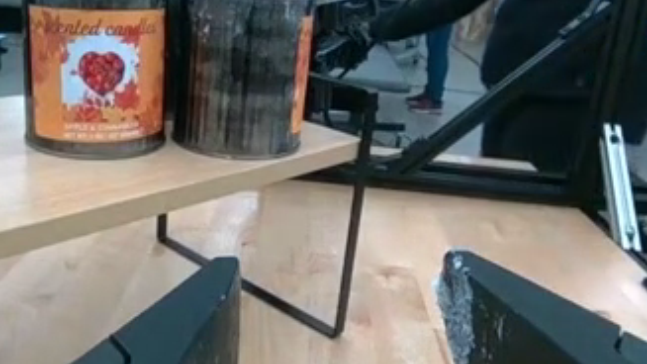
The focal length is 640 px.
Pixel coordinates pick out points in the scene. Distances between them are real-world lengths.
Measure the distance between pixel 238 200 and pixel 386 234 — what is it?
0.161 m

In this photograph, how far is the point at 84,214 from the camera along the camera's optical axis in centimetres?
26.2

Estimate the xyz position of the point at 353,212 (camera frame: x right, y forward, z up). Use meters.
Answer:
(0.019, 0.426, -0.020)

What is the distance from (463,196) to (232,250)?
0.332m

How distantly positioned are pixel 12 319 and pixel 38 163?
177 mm

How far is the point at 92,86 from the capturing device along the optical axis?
0.307 metres

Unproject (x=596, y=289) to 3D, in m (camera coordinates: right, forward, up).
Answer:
(0.241, 0.588, -0.096)

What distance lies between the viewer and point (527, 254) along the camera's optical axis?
2.121 feet

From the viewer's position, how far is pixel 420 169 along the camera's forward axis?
30.79 inches

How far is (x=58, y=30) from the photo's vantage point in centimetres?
29.7

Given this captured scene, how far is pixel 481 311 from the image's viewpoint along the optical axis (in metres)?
0.091

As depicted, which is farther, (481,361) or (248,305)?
(248,305)

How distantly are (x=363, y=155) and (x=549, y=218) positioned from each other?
0.410 meters

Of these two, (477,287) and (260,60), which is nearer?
(477,287)

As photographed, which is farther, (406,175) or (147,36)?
(406,175)

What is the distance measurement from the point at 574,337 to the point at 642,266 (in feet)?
2.114

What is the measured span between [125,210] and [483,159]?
69.8 centimetres

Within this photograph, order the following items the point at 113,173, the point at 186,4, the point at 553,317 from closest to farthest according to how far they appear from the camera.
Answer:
the point at 553,317 → the point at 113,173 → the point at 186,4

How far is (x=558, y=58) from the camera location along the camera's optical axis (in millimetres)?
747

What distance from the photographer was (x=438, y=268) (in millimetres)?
591

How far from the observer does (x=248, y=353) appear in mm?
430

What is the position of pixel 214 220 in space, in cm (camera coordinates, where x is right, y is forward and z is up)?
(-10.9, 63.0, -3.8)

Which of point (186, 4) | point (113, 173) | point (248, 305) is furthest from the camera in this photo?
point (248, 305)
